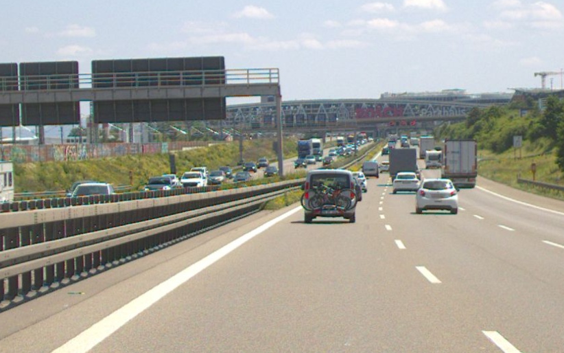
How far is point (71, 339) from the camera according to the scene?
71.9ft

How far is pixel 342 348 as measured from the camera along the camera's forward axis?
2109cm

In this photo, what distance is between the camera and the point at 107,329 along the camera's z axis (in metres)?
23.1

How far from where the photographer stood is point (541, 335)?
22.9 meters

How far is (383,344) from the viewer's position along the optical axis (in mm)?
21420

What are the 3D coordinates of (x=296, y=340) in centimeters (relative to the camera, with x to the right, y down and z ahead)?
(13, 152, 2199)

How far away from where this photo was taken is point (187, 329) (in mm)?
23322

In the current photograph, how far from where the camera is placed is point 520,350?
825 inches

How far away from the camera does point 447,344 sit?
21406 mm

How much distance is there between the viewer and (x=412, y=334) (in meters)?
23.0
